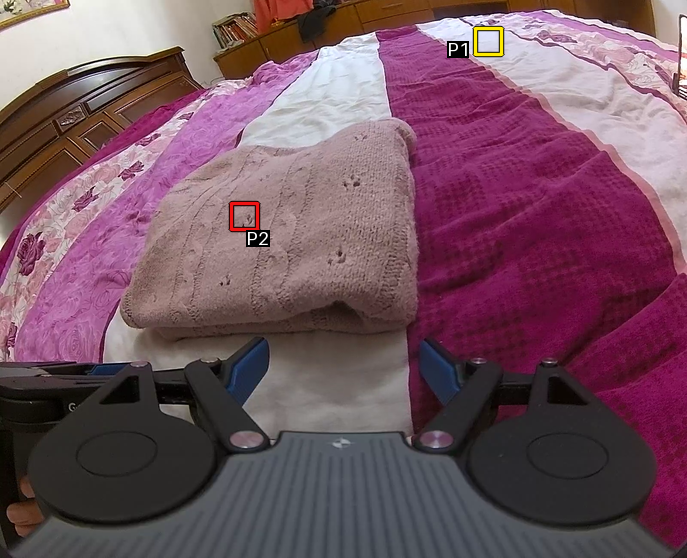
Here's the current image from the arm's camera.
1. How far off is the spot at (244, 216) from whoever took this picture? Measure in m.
approx. 0.220 meters
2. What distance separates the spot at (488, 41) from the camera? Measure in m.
approx. 0.574 meters
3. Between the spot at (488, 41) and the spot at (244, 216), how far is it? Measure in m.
approx. 0.754 meters
